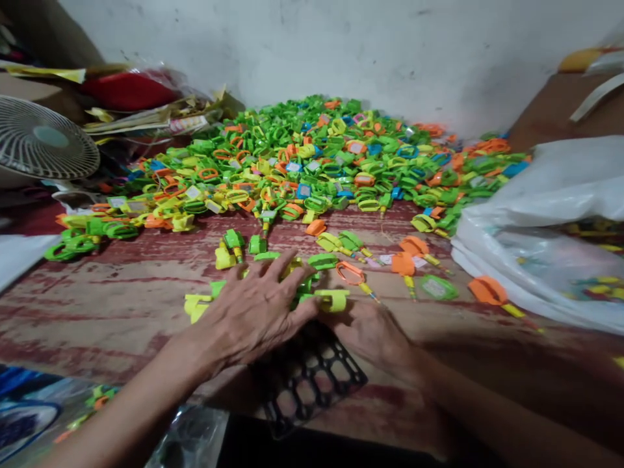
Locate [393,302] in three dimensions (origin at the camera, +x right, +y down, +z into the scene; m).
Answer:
(0.134, 0.151, 0.341)

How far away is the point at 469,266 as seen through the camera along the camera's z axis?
0.385 m

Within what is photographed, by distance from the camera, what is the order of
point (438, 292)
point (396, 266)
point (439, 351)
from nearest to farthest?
point (439, 351)
point (438, 292)
point (396, 266)

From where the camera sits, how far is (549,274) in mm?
391

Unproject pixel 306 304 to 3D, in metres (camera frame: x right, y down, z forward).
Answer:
(-0.006, 0.091, 0.199)

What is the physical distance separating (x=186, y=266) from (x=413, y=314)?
1.402 ft

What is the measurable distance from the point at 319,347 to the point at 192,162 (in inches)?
31.90

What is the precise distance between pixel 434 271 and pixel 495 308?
107 mm

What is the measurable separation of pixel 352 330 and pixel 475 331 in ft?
0.674

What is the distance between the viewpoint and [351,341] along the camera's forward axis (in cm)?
23.4

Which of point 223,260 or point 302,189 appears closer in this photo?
point 223,260

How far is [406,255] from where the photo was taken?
372 mm

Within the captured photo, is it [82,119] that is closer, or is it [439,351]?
[439,351]

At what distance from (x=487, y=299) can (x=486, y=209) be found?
0.684 feet

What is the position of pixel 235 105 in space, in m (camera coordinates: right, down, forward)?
(-0.358, -0.789, 0.935)

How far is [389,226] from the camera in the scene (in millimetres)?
512

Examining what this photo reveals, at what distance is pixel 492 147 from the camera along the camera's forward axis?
2.953 feet

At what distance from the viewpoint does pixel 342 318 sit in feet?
0.855

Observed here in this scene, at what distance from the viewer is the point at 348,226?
515mm

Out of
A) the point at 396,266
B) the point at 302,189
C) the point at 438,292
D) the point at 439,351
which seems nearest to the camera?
the point at 439,351

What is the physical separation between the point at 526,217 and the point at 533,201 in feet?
0.133

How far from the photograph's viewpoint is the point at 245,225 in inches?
20.36
